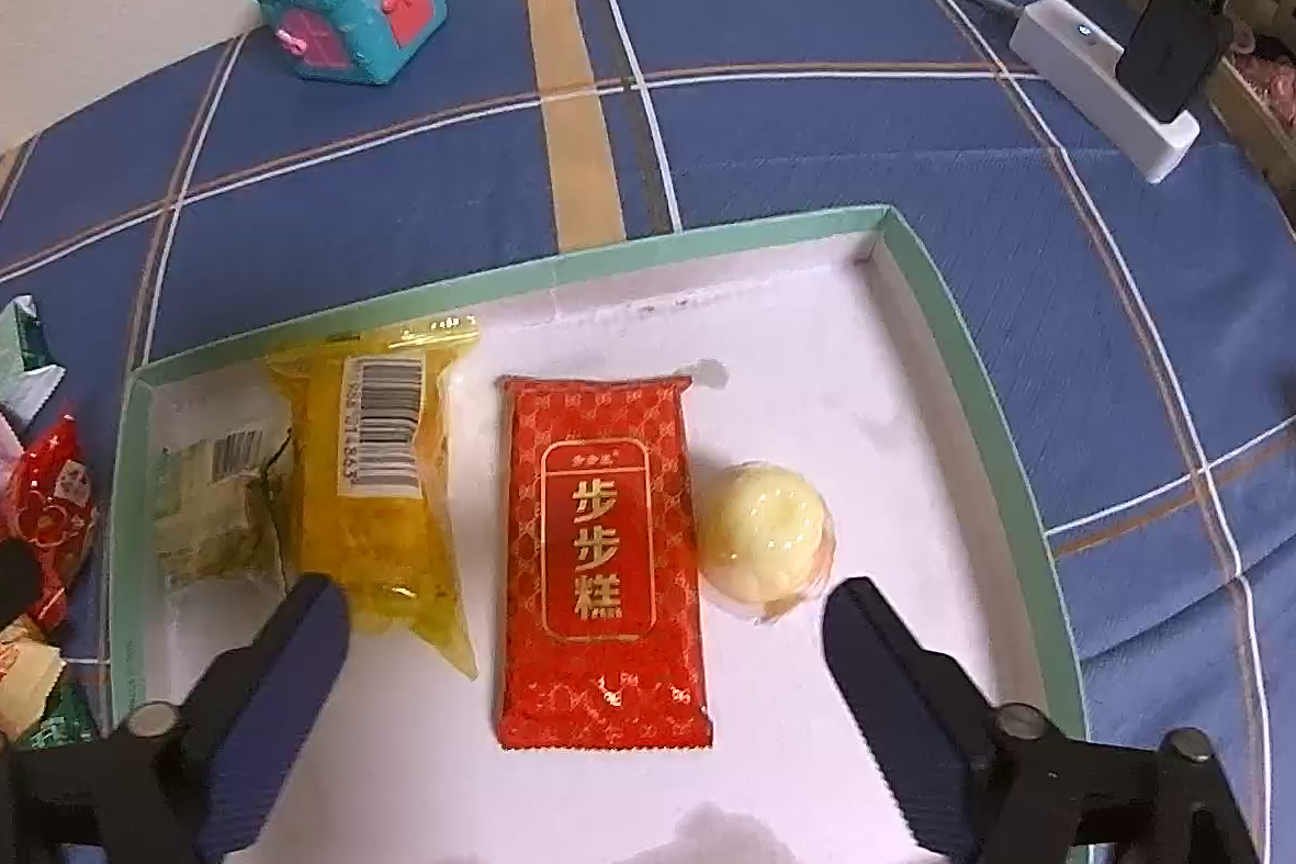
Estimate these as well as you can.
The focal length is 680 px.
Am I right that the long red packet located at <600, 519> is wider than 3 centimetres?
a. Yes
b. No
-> a
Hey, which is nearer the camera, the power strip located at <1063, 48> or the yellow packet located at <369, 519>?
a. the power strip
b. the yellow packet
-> b
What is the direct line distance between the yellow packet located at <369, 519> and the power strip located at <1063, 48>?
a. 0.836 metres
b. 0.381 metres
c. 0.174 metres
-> b
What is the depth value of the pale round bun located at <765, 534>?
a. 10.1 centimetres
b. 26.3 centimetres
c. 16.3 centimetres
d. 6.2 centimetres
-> c
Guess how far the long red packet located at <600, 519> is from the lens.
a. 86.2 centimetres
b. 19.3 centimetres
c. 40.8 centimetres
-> b
